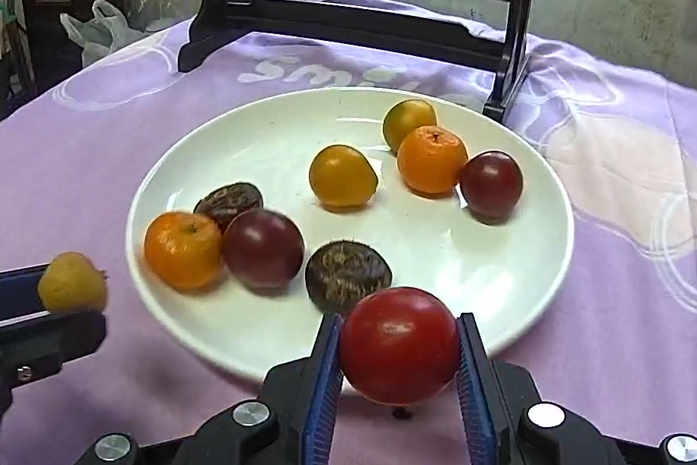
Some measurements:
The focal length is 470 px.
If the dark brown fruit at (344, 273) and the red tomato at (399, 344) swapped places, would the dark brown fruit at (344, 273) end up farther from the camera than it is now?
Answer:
no
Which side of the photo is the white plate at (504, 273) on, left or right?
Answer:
right
